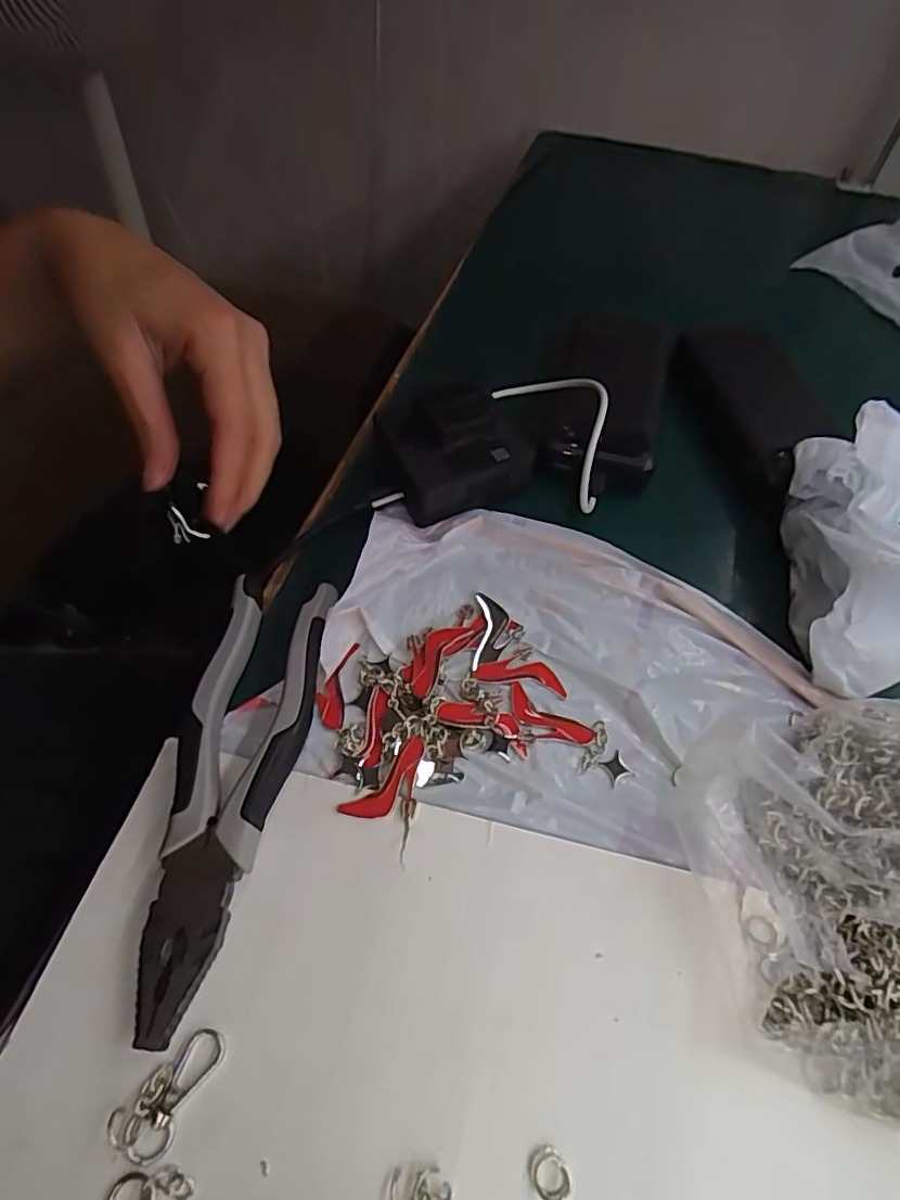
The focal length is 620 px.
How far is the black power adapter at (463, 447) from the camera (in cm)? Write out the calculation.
Opposite edges: (393, 488), (515, 426)
Actual size parallel to the image plane ≈ 8.1 cm
Size in pixels = √((515 - 393)² + (488 - 426)²) = 137 px
Depth = focal length × actual size / size in pixels = 620 × 8.1 / 137 = 36.7 cm
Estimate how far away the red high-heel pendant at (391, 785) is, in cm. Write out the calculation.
Opposite edges: (340, 814), (420, 737)
Actual size parallel to the image plane ≈ 5.0 cm
Size in pixels = √((420 - 340)² + (814 - 737)²) = 111 px
Depth = focal length × actual size / size in pixels = 620 × 5.0 / 111 = 27.9 cm
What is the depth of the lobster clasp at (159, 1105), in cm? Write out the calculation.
Opposite edges: (223, 1039), (116, 1150)
Actual size parallel to the image plane ≈ 5.4 cm
Size in pixels = √((223 - 116)² + (1150 - 1039)²) = 154 px
Depth = focal length × actual size / size in pixels = 620 × 5.4 / 154 = 21.7 cm
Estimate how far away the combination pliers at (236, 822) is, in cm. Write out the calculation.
Opposite edges: (320, 585), (140, 1051)
Actual size parallel to the image plane ≈ 21.8 cm
Size in pixels = √((320 - 140)² + (1051 - 585)²) = 500 px
Depth = focal length × actual size / size in pixels = 620 × 21.8 / 500 = 27.0 cm
